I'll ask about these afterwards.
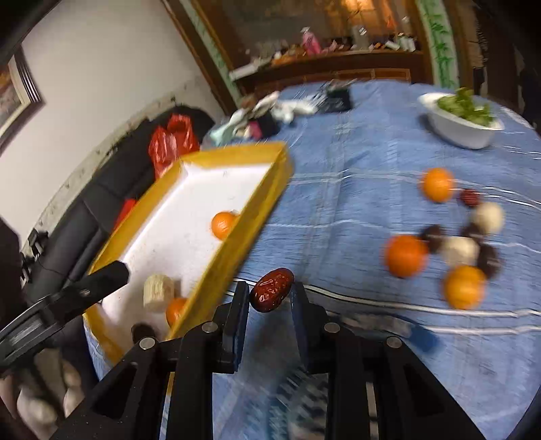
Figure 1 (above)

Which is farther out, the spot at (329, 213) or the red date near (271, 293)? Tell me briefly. The spot at (329, 213), I'd say.
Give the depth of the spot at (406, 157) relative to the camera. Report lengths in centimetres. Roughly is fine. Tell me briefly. Estimated at 21 cm.
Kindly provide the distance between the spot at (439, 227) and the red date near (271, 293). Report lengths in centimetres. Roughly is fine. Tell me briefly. Somewhere around 14 cm.
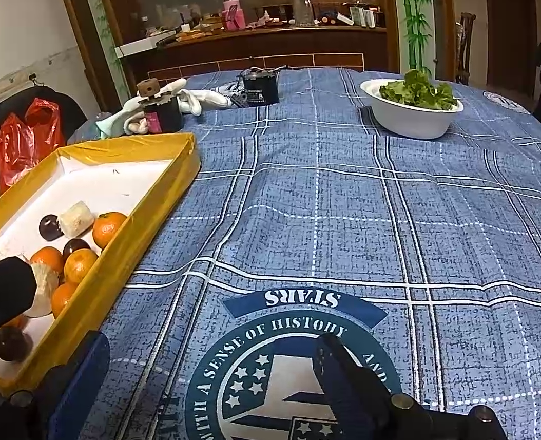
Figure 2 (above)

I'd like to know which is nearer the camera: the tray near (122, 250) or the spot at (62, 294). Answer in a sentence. The spot at (62, 294) sits closer.
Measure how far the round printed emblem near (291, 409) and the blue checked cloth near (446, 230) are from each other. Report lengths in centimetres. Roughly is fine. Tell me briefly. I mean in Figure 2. Close to 19 cm.
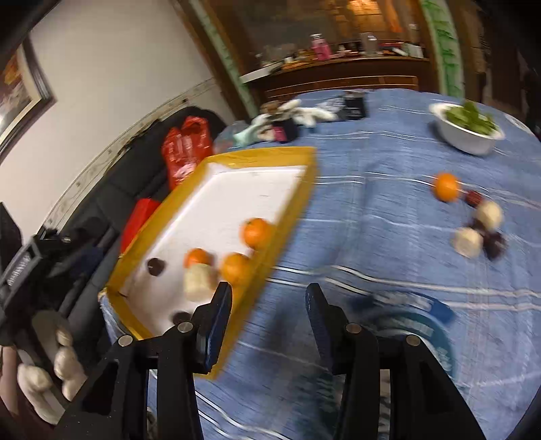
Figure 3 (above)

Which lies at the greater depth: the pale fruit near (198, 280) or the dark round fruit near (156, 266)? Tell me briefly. the dark round fruit
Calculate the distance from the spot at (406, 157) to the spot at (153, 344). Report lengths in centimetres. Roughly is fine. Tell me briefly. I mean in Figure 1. ~30 cm
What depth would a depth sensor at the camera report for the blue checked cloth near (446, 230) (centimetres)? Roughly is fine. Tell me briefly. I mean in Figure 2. Around 24 cm.
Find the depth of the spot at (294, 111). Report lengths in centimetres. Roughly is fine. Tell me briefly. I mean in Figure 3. 38 cm.
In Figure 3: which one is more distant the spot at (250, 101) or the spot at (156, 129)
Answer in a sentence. I think the spot at (250, 101).
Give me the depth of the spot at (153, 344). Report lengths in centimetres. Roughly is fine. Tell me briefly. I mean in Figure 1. 6 cm or so.
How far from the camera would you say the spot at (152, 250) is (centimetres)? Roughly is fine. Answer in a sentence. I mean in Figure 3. It's 31 cm away.
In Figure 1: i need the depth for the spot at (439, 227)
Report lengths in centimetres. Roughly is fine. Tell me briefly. Approximately 12 cm.
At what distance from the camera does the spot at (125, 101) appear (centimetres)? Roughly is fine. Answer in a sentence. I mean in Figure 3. I'd estimate 95 cm.
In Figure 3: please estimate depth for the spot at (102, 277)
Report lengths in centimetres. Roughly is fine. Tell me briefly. Roughly 81 cm.
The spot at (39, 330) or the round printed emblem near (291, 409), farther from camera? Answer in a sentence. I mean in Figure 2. It would be the spot at (39, 330).
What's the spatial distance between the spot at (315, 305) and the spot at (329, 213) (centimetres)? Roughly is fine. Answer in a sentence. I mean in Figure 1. I get 13 cm.
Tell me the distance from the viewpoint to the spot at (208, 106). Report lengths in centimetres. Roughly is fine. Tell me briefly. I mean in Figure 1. 151 cm from the camera.
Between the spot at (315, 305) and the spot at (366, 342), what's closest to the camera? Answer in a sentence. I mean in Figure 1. The spot at (366, 342) sits closer.
